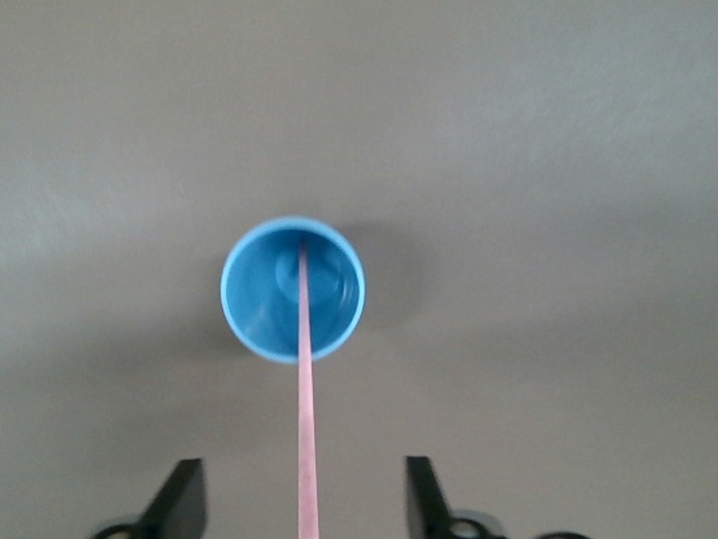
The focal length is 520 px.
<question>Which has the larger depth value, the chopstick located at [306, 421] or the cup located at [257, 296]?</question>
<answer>It would be the cup.</answer>
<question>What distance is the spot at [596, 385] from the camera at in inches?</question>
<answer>Around 15.6 inches.</answer>
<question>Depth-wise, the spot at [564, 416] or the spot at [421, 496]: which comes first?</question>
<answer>I'd say the spot at [421, 496].</answer>
